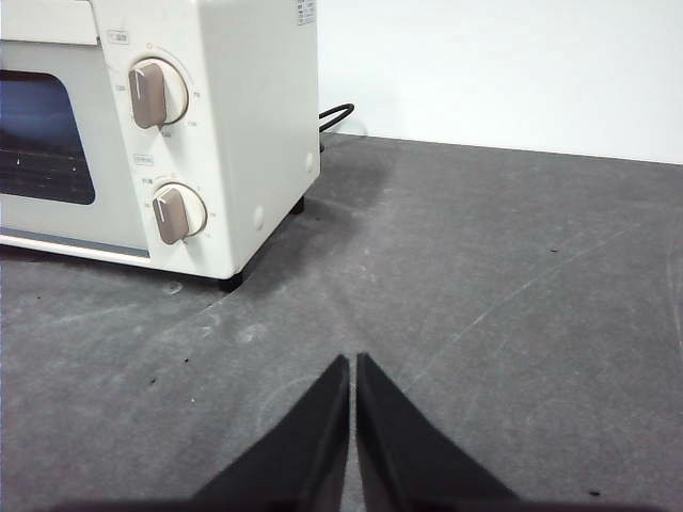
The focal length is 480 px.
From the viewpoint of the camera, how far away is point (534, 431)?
26.3 cm

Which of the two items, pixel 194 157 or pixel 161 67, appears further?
pixel 194 157

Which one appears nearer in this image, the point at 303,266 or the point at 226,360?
the point at 226,360

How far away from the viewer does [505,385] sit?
0.954ft

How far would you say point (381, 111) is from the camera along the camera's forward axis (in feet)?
2.27

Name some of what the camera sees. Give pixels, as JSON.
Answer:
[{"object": "black cable", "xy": [347, 109]}]

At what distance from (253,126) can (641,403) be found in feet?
0.97

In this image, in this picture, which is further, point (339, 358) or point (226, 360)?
point (226, 360)

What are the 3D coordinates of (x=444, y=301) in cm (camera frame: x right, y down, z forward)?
(7.2, 3.6, 36.5)

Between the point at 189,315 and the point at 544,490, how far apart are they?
245 millimetres

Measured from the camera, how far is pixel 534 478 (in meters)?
0.24

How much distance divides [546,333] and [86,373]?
0.978 ft

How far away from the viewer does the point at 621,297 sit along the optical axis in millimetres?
373

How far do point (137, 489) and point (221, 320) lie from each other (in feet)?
0.41

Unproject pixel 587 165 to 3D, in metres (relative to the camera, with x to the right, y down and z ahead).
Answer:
(0.306, -0.115, 0.624)

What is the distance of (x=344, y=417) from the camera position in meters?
0.10

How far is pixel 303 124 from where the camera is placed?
0.43m

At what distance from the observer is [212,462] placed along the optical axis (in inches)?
9.53
